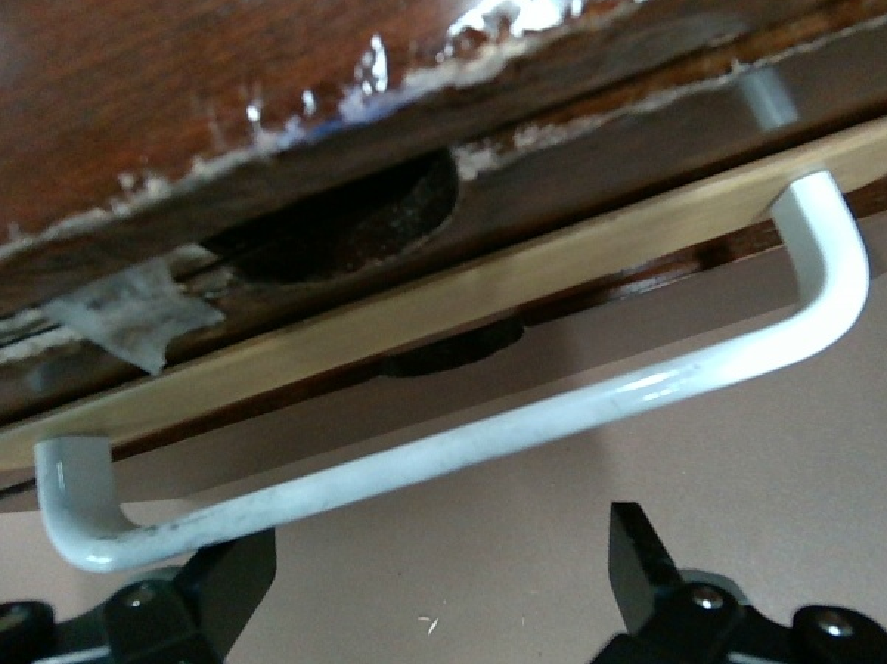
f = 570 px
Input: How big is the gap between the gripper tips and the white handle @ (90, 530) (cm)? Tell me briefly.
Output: Straight-line range from the fingertips to the white handle @ (90, 530): 8.6 cm.
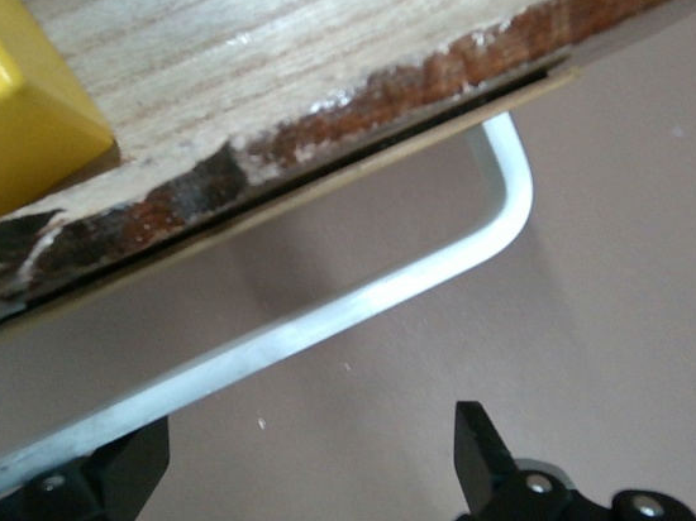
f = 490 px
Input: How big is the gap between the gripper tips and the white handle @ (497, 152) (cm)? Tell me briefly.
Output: Straight-line range from the fingertips to the white handle @ (497, 152): 10.7 cm.
